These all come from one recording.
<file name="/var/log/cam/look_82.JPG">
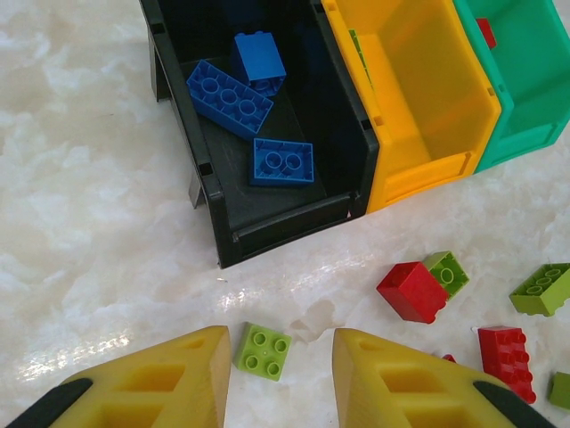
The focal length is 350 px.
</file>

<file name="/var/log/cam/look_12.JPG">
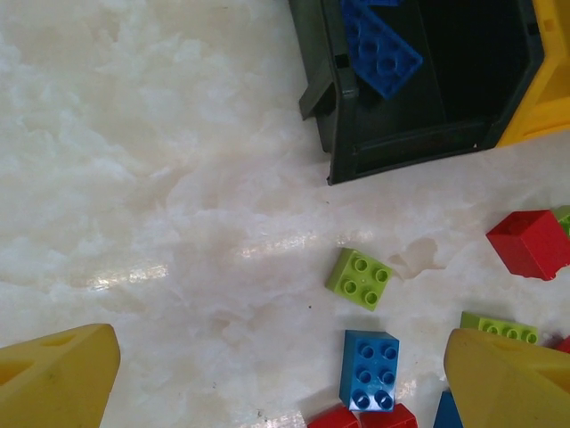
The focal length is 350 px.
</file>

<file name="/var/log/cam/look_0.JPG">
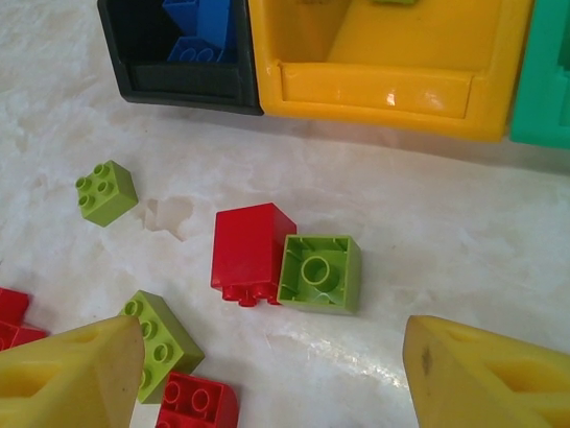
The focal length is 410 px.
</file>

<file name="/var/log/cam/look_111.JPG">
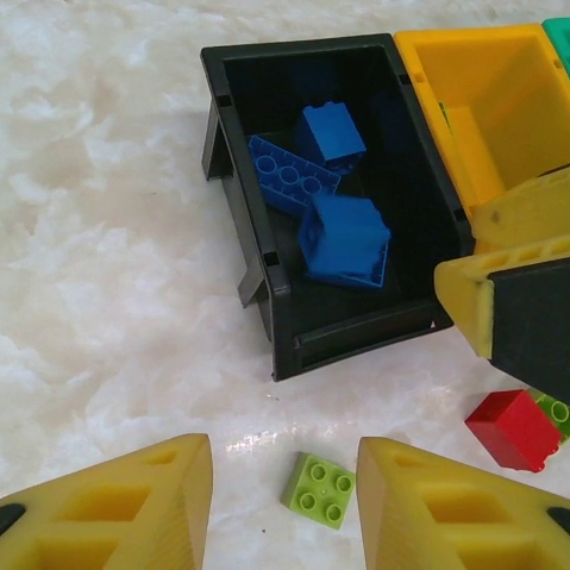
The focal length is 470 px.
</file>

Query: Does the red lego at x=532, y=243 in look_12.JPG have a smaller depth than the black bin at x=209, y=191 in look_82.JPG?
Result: no
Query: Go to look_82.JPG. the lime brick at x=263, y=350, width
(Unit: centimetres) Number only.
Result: 3.4
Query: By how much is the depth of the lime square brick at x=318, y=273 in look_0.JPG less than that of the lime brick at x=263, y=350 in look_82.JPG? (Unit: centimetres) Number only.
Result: 5.2
